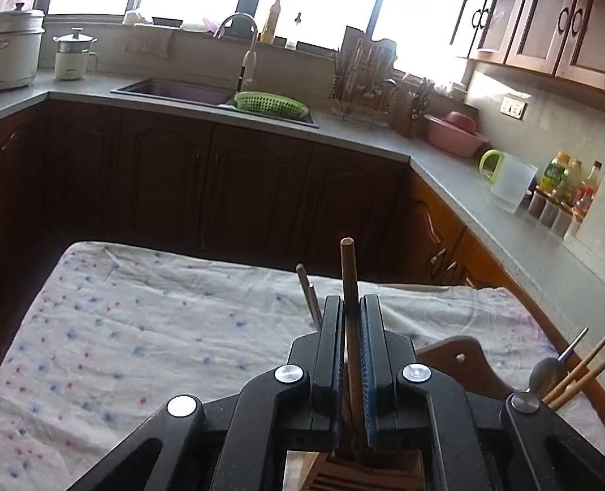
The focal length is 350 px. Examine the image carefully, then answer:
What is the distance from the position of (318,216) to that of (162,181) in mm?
615

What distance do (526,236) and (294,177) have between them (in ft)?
2.651

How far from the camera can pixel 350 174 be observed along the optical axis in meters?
1.262

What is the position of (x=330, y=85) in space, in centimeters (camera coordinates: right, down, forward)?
(12.4, -79.0, 160.5)

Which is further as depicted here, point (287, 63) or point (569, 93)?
point (287, 63)

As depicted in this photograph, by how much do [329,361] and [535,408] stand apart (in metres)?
0.054

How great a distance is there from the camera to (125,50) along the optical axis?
1434mm

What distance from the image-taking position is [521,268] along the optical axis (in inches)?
26.23

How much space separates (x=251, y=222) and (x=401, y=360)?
1273 millimetres

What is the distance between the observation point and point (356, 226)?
54.21 inches

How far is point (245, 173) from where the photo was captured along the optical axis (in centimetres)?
124.4

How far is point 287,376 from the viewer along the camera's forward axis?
8.3 cm

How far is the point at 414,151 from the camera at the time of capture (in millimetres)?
1326

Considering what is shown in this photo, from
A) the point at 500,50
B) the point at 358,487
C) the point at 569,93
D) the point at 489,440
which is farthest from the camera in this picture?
the point at 500,50

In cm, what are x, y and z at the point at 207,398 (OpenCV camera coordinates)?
(-10.2, 16.0, 33.5)

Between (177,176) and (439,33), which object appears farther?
(439,33)

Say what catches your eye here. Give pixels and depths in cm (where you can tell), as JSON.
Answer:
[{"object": "wooden utensil holder", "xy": [361, 483], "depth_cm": 20.1}, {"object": "chopstick", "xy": [350, 322]}, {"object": "spoon", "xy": [545, 373], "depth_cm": 20.3}, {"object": "metal handle", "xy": [307, 297]}, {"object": "flowered tablecloth", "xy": [121, 339], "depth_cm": 36.3}]

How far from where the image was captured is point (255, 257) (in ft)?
4.658
